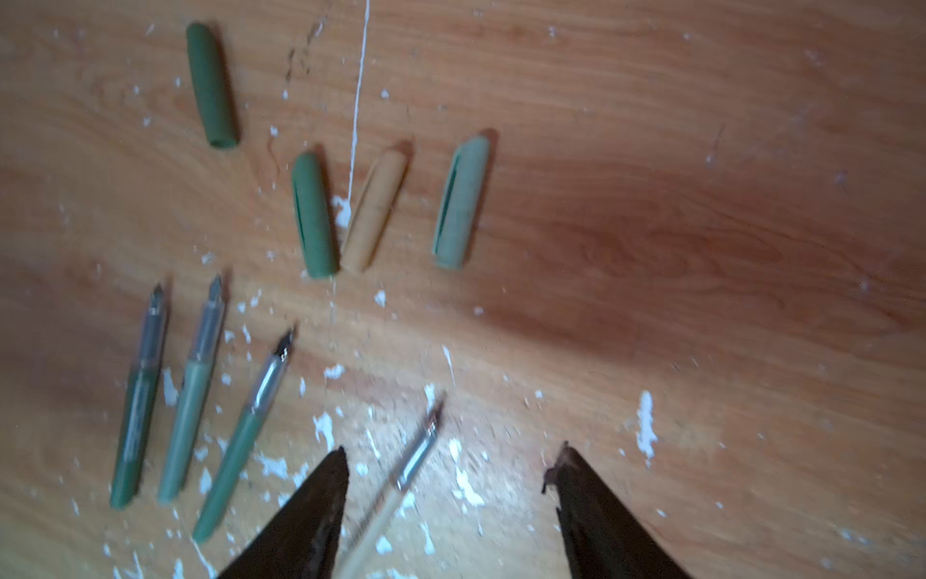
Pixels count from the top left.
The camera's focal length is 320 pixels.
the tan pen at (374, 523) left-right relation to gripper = left
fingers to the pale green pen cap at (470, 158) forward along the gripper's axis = 0.10 m
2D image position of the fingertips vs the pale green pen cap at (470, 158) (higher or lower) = lower
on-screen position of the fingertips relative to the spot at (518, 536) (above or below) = above
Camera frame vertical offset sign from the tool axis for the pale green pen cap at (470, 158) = up
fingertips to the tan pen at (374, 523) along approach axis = 0.04 m
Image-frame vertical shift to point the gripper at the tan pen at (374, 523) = down
